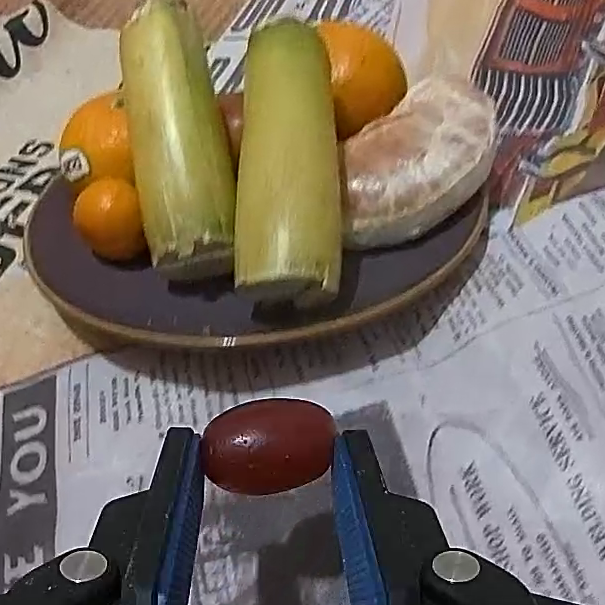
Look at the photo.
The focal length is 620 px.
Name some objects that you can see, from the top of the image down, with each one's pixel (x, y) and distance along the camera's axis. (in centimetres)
- orange fruit: [368, 76]; 25.9 cm
- orange fruit: [94, 143]; 25.0 cm
- peeled citrus fruit: [414, 166]; 22.0 cm
- orange fruit: [106, 214]; 23.5 cm
- green sugarcane piece: [288, 219]; 19.2 cm
- dark round plate: [131, 301]; 22.6 cm

